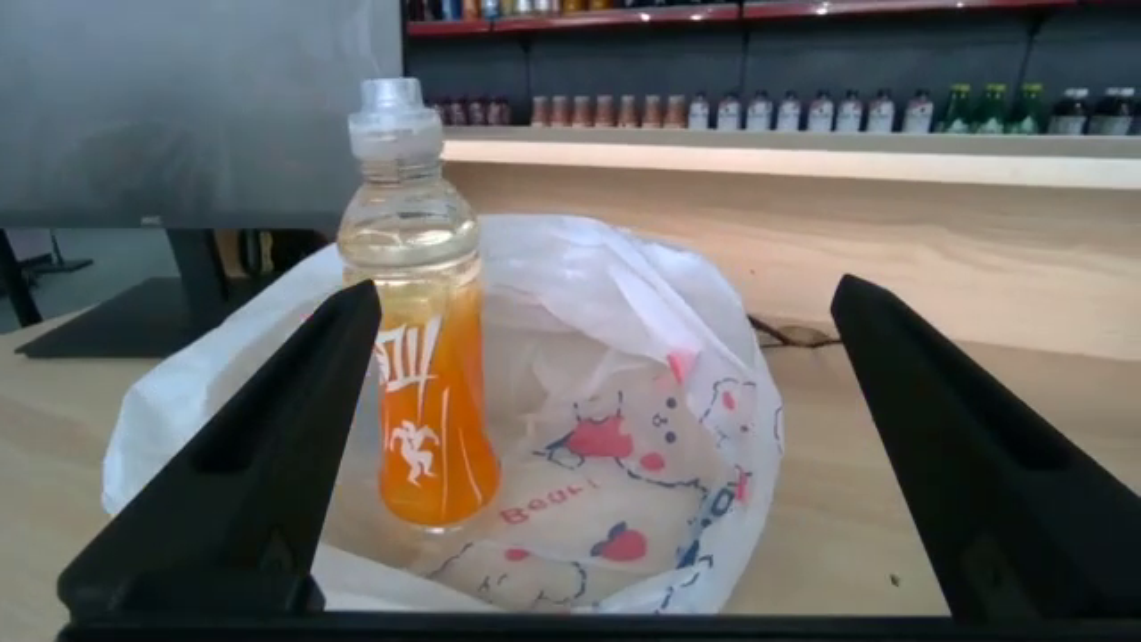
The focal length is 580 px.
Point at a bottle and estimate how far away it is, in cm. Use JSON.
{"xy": [410, 229], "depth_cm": 25.4}
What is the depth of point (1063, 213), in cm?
45.8
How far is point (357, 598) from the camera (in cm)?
24.6
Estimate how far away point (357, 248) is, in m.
0.26
